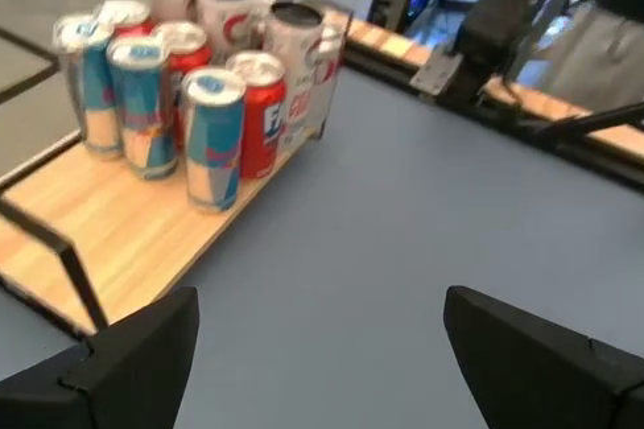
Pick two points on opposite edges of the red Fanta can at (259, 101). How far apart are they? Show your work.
Actual size ~ 12.4 cm
Endpoints: (252, 50), (270, 171)
Size in pixels = sqrt((270 - 252)**2 + (171 - 50)**2) = 122 px
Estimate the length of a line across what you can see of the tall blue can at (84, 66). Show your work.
Actual size ~ 12.9 cm
Endpoints: (80, 15), (91, 151)
Size in pixels = sqrt((91 - 80)**2 + (151 - 15)**2) = 136 px
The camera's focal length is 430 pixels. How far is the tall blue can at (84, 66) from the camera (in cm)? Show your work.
Depth = focal length * actual size / size in pixels = 430 * 12.9 / 136 = 40.8 cm
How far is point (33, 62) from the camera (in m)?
2.05
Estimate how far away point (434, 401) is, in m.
0.39
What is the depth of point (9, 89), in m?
1.88
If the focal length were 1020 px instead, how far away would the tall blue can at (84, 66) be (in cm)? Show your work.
Depth = focal length * actual size / size in pixels = 1020 * 12.9 / 136 = 96.8 cm
